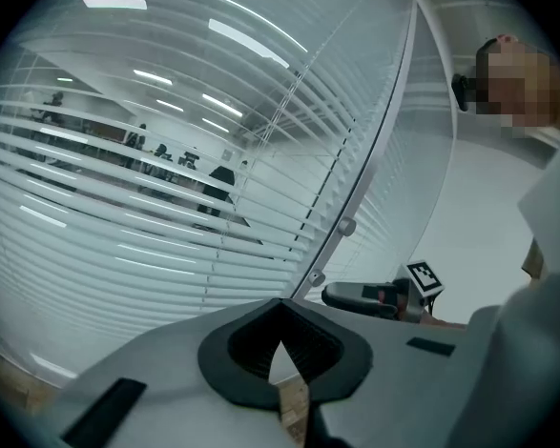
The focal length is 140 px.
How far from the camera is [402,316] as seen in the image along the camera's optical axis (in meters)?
0.139

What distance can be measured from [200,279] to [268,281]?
4.52 inches

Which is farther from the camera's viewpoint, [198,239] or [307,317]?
[198,239]

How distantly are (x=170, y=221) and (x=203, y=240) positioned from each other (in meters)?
0.047

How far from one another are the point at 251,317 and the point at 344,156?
0.260 meters

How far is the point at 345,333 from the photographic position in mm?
54

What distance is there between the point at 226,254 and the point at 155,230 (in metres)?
0.098

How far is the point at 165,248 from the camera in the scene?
147mm

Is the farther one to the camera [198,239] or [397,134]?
[397,134]

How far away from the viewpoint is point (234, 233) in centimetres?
19.4

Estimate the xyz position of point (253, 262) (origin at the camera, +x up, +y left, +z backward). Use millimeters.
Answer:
(-61, 42, -221)

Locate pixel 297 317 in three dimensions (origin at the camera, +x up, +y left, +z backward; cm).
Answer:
(-5.8, -1.1, -7.8)

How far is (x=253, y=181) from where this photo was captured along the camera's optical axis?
0.607 ft

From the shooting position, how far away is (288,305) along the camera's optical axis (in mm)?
90

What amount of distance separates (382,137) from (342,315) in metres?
0.318

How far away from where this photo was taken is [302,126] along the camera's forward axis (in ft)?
0.557

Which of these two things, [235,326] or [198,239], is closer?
[235,326]

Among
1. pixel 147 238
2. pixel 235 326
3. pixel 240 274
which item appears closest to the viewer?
pixel 235 326

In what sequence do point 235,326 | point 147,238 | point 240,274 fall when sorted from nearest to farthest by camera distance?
point 235,326
point 147,238
point 240,274

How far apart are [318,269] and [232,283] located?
0.525 feet

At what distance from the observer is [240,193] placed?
0.180m

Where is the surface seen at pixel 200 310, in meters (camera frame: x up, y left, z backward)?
(-0.137, 0.126, -0.190)

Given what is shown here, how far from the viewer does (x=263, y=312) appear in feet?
0.262
